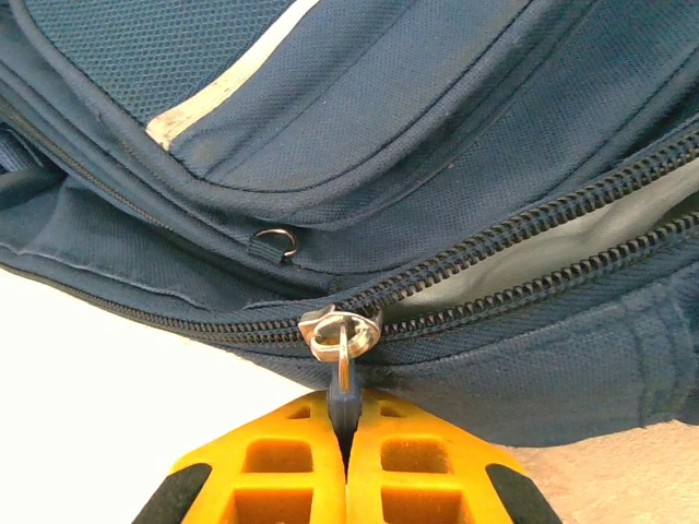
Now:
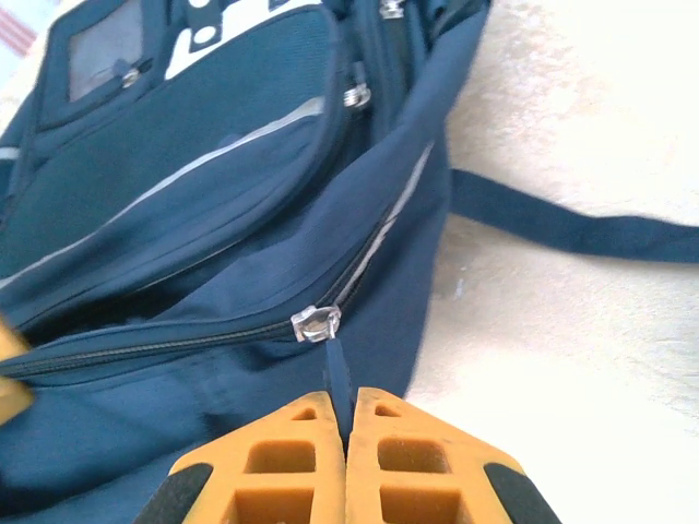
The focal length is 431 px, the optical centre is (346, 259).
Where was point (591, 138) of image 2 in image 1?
out of view
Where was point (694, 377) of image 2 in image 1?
out of view
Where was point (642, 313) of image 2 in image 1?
out of view
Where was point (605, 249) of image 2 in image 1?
out of view
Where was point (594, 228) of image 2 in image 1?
out of view
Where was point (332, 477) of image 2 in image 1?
on the gripper
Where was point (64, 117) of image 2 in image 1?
out of view
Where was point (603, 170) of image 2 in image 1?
out of view
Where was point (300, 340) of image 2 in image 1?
moved
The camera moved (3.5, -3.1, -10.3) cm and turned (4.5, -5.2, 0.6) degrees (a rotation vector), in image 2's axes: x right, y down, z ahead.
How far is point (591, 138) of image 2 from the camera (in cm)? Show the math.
Match in image 1: out of view, so can't triangulate
Estimated depth ≈ 24.5 cm
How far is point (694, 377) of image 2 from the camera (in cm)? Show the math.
Match in image 1: out of view, so can't triangulate
Estimated depth ≈ 19.2 cm
